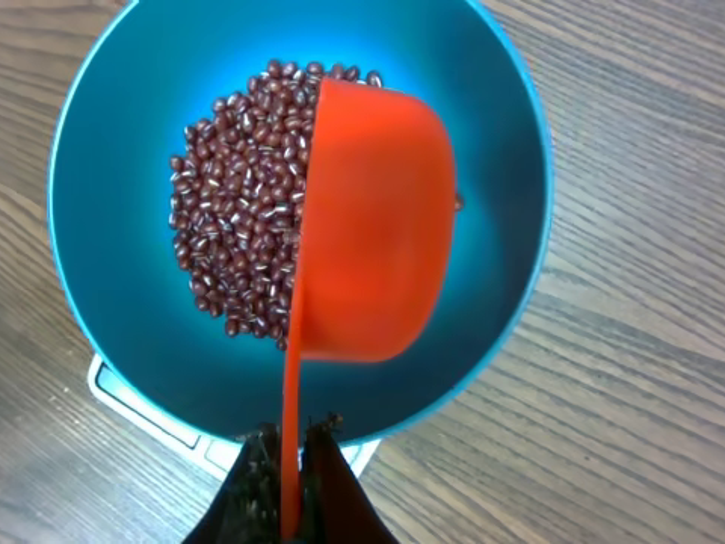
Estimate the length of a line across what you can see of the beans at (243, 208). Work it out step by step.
Physical span ≈ 11.4 cm
Opposite edges: (206, 312), (297, 64)
Span in the image = √((297 − 206)² + (312 − 64)²) = 264 px
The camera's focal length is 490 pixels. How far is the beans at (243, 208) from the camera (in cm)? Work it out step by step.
Distance = focal length × physical span / span in the image = 490 × 11.4 / 264 = 21.2 cm
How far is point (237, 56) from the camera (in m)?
0.204
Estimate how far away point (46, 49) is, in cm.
28.7
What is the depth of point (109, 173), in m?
0.192
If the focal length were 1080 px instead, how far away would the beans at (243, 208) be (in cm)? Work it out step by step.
Distance = focal length × physical span / span in the image = 1080 × 11.4 / 264 = 46.6 cm
